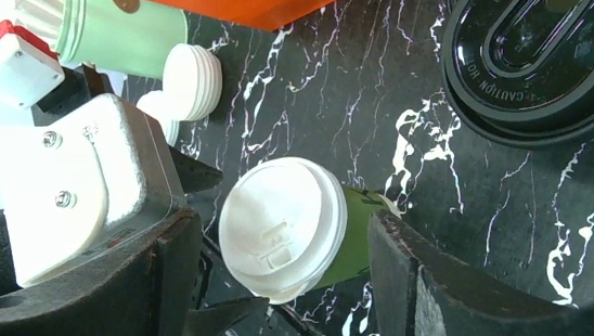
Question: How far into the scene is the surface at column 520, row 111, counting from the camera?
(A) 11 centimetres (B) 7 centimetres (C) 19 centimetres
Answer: C

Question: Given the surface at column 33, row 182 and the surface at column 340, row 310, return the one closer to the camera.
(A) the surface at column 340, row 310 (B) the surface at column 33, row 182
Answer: B

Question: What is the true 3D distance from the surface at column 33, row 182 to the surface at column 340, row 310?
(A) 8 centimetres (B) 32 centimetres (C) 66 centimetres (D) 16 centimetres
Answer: B

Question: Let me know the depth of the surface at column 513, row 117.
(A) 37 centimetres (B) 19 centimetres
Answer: B

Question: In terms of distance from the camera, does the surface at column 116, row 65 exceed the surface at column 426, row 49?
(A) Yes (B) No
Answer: A

